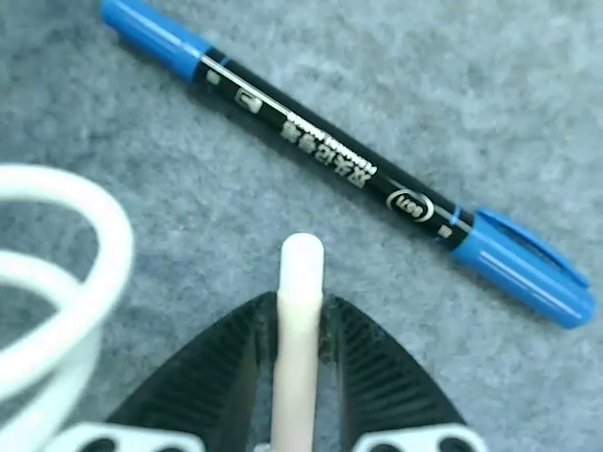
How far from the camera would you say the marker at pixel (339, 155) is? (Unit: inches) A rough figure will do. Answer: 4 inches.
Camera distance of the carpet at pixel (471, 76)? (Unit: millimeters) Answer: 105 millimeters.
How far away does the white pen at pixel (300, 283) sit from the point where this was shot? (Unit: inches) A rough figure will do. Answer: 4 inches.
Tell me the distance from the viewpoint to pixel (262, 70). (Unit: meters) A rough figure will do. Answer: 0.11 meters.
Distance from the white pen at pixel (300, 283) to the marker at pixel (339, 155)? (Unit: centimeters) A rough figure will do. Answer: 3 centimeters.
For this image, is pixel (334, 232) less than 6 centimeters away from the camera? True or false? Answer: False.
